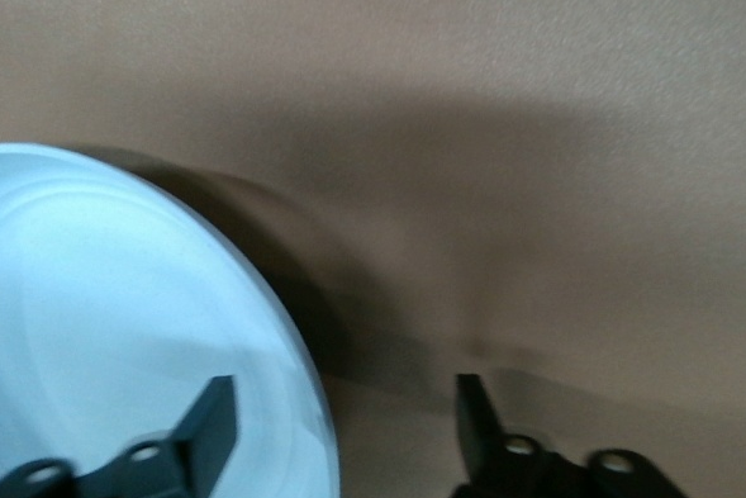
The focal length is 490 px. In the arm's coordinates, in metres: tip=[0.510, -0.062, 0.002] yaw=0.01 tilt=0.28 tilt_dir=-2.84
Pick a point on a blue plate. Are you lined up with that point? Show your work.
Blue plate: pixel (109, 340)
Spot straight below the gripper: (345, 393)
Gap right in the image ≈ -0.101 m
Gap up in the image ≈ 0.005 m
Image right, in the arm's axes = (cos(yaw), sin(yaw)) = (cos(0.01), sin(0.01)) = (1.000, 0.010)
Image up, in the arm's axes = (-sin(yaw), cos(yaw)) = (-0.010, 1.000)
Move = gap right × image right + gap up × image up = -0.101 × (1.000, 0.010) + 0.005 × (-0.010, 1.000) = (-0.101, 0.004) m
Target = tip + move = (0.510, -0.062) + (-0.101, 0.004) = (0.409, -0.058) m
Distance to move = √((-0.101)² + 0.004²) = 0.101 m
Lined up (within 0.02 m)? 0.101 ≥ 0.02, so no
